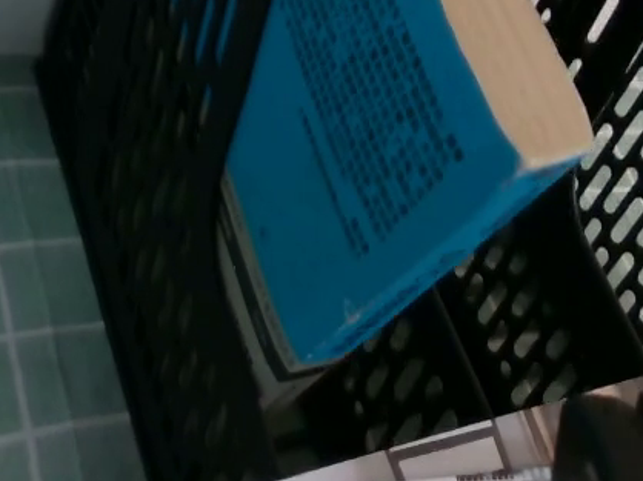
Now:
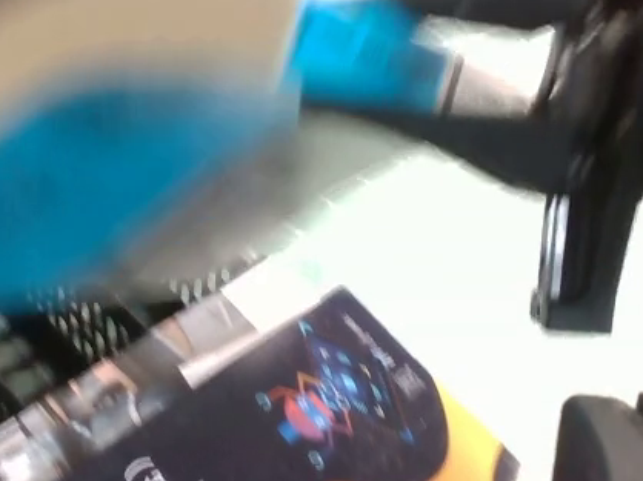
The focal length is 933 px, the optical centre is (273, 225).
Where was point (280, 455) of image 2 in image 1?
out of view
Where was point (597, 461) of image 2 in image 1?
on the gripper
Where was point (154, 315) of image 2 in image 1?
[620, 338]
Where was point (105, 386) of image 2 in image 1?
hidden
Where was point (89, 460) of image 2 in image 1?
out of view
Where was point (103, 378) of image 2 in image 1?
hidden
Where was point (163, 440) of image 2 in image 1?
out of view
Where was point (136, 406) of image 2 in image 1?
out of view
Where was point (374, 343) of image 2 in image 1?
out of view
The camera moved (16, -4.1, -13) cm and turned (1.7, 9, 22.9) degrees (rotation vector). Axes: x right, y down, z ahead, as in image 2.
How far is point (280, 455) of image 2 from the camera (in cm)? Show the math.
In image 1: out of view, so can't triangulate
Depth: about 42.2 cm
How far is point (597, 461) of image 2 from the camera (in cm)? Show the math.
In image 1: it moves with the camera, so can't triangulate
Depth: about 9.8 cm
